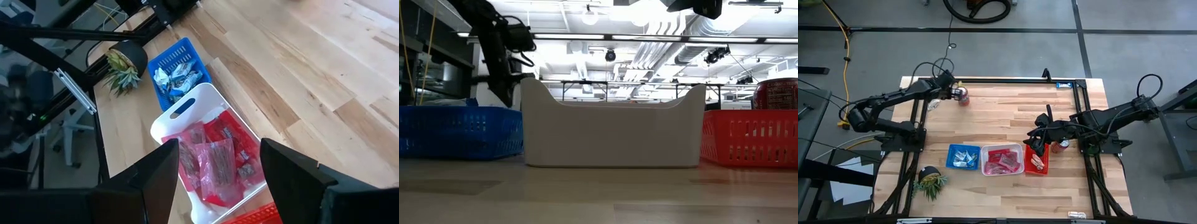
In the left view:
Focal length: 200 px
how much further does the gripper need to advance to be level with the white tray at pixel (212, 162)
18.3 cm.
